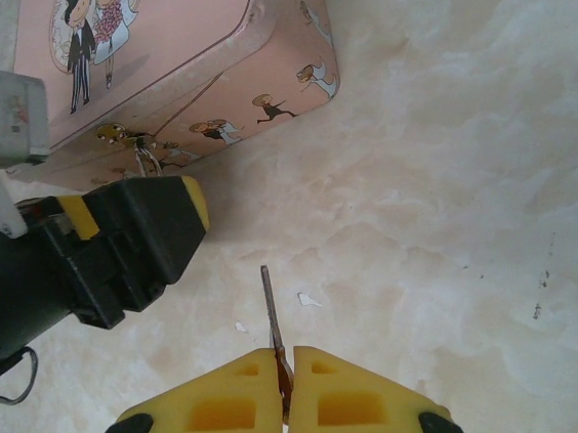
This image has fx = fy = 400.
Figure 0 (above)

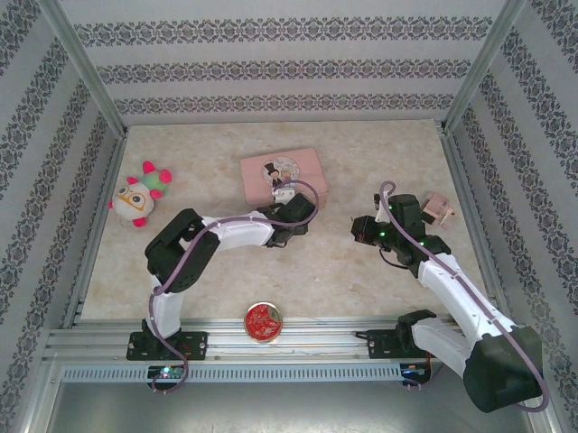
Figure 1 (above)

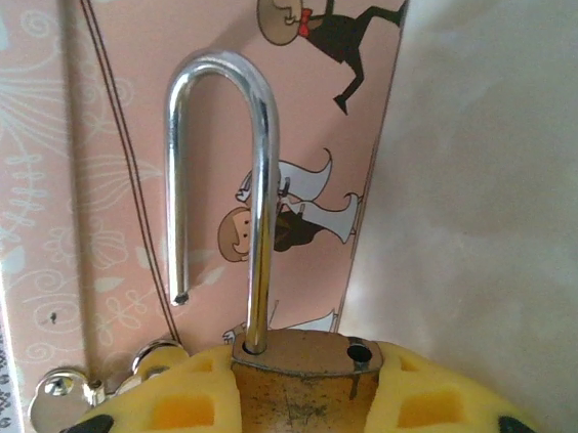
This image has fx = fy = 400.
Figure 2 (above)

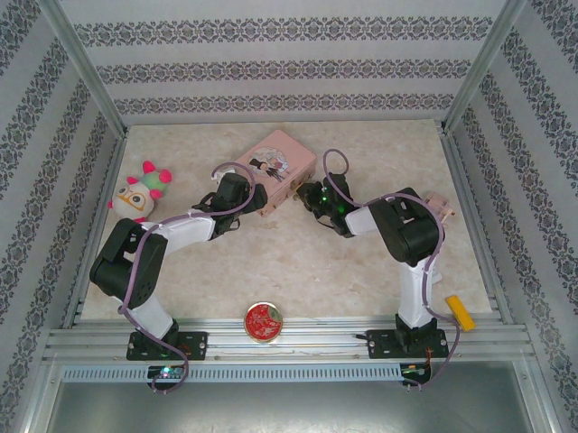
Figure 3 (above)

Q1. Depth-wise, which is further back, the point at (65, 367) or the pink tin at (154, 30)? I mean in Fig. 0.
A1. The point at (65, 367).

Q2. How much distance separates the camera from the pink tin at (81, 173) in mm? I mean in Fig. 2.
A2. 92 mm.

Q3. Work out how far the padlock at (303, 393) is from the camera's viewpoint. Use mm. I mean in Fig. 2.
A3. 70 mm.

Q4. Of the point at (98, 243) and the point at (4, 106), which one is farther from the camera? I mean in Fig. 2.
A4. The point at (98, 243).

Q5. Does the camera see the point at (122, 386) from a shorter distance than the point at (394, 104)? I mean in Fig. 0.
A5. No.

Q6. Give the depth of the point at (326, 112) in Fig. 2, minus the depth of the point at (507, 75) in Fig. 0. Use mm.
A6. -90 mm.

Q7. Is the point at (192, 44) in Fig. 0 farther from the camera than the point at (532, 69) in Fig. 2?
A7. Yes.

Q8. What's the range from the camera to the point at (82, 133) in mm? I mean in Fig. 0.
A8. 233 mm.

